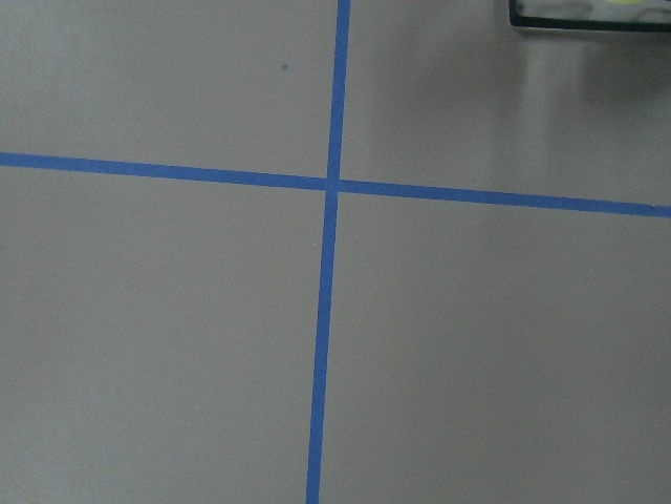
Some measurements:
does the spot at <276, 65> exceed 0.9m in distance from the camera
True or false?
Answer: false
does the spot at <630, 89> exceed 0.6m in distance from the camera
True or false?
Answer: false
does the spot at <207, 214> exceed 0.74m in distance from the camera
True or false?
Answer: false
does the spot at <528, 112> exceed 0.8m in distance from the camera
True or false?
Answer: false
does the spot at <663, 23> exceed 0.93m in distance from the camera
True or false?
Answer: false
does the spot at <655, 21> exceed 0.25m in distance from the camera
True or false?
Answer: true
